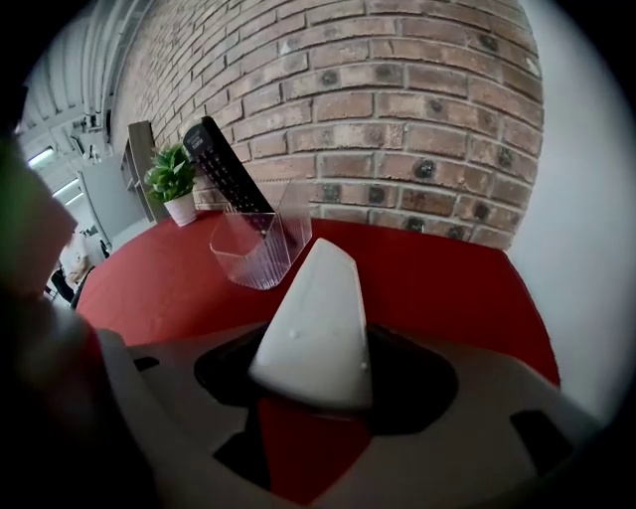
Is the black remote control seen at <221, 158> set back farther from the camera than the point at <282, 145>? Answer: no
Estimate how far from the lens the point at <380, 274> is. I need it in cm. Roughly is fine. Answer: 18 cm
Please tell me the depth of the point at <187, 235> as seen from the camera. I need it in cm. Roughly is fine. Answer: 34 cm
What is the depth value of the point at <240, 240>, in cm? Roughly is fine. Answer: 21 cm
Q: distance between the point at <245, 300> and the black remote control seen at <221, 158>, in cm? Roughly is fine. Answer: 15 cm
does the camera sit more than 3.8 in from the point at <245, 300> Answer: yes
